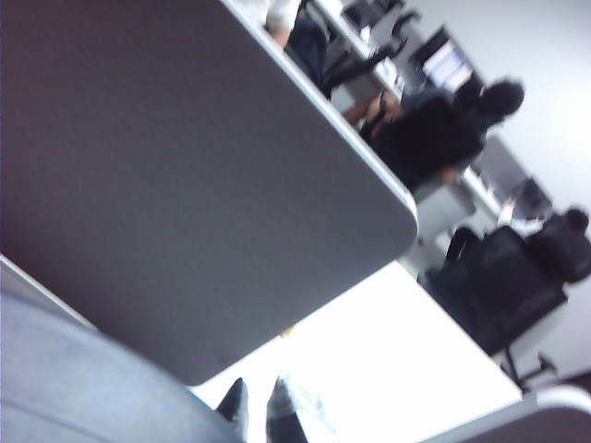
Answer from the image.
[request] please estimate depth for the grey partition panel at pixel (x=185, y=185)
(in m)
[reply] 0.317 meters
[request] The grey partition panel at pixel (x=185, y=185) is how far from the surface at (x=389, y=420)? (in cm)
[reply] 60.9 centimeters
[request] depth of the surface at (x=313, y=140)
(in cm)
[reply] 28.5 centimeters
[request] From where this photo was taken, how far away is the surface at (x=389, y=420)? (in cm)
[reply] 73.3 centimeters
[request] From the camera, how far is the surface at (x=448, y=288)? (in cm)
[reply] 189.9 centimeters
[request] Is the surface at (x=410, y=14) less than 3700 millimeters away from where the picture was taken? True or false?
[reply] True
